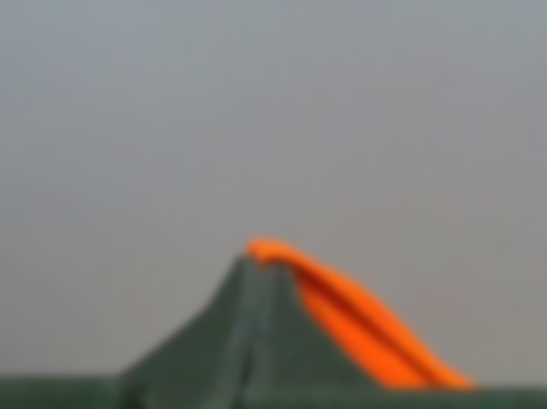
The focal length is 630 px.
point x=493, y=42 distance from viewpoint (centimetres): 48.9
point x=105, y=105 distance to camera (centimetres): 51.1
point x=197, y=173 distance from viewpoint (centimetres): 53.6
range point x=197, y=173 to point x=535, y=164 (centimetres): 28.9
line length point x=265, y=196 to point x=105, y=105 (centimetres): 15.2
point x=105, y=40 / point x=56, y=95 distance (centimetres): 6.2
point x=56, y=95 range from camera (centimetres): 50.7
